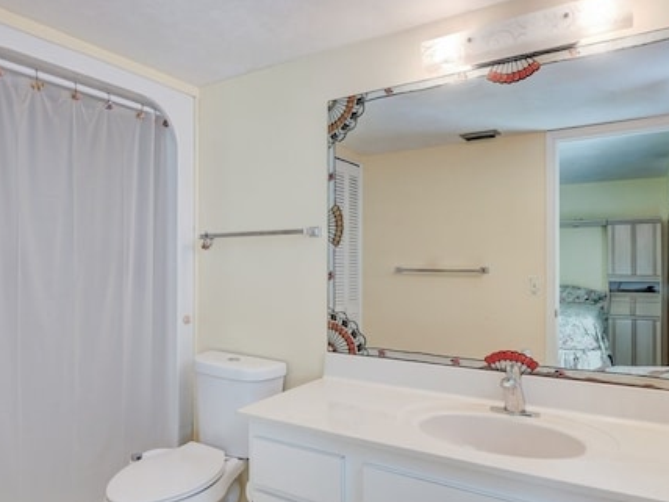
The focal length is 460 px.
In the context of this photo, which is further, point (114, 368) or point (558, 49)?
point (114, 368)

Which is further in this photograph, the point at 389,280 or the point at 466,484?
the point at 389,280

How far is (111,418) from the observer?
1.98 m

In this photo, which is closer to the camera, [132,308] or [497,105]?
[497,105]

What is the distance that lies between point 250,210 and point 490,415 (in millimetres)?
1338

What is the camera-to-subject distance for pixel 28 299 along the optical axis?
5.64ft

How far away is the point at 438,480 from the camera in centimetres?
117

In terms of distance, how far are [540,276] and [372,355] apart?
675 mm

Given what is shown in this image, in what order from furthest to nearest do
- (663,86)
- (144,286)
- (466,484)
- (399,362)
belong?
(144,286), (399,362), (663,86), (466,484)

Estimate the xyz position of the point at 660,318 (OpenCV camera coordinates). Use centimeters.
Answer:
(96, 20, 143)

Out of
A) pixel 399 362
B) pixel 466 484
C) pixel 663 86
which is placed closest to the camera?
pixel 466 484

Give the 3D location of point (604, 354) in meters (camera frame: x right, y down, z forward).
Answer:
(0.84, 0.32, 1.48)

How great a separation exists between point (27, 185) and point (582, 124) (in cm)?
199

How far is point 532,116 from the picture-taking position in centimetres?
163

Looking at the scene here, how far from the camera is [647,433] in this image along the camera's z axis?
131cm

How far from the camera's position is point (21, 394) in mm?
1686

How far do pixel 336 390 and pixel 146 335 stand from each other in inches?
38.5

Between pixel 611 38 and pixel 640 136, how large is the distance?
1.04 ft

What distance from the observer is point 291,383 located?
6.61 feet

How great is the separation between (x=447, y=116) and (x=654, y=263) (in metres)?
0.82

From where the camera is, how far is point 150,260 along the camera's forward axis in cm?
216

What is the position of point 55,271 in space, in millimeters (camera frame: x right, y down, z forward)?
(-1126, 83, 1807)

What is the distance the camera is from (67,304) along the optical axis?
72.6 inches
